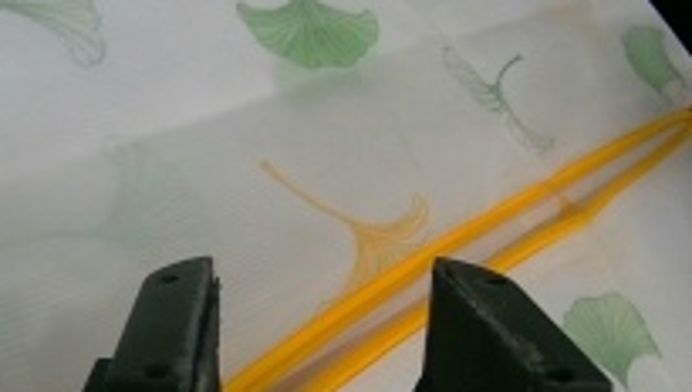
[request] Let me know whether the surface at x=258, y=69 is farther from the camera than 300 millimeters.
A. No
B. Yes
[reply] A
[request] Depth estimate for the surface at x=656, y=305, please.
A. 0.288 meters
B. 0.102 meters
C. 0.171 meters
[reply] A
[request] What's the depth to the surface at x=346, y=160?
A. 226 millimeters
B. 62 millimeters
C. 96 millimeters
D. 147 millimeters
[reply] A
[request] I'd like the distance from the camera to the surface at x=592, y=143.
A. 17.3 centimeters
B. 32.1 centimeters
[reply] B
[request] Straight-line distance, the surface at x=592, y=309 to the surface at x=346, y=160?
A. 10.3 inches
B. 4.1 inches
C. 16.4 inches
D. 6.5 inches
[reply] B
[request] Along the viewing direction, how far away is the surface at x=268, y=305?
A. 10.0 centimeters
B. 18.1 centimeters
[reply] B
